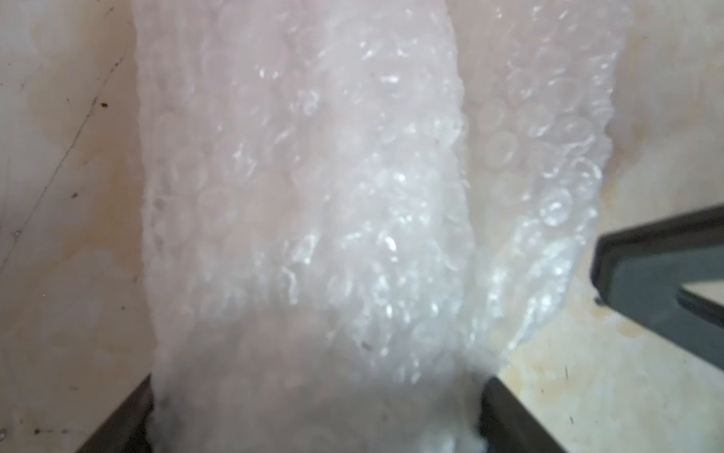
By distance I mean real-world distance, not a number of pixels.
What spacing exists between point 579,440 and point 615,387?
0.040m

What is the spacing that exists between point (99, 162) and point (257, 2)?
0.093 m

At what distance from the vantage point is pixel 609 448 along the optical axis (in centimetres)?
24.2

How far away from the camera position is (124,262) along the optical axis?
12.6cm

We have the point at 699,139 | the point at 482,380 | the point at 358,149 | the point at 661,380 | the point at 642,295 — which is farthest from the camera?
the point at 699,139

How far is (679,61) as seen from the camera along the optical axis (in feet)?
1.014

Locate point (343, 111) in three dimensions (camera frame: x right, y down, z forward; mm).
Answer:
(-4, -20, 69)

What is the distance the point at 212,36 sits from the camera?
67mm

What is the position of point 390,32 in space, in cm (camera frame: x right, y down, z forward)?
(0.6, -3.7, 7.4)

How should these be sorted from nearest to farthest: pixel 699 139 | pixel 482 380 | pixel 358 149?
pixel 358 149 < pixel 482 380 < pixel 699 139

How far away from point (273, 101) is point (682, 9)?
396mm

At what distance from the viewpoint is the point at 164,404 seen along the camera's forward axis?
7.5 cm

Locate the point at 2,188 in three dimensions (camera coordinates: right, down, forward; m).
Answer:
(-0.118, -0.011, 0.109)

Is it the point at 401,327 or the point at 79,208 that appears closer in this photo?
the point at 401,327

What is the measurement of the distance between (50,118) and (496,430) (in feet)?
0.509

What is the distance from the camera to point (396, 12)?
2.97 inches

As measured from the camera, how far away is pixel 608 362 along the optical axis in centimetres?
24.6

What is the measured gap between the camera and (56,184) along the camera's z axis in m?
0.116

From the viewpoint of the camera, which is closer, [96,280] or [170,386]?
[170,386]

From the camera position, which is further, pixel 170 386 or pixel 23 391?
pixel 23 391

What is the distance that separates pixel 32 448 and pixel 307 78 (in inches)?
5.47

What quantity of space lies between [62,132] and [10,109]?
0.016m

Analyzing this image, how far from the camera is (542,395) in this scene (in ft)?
0.719
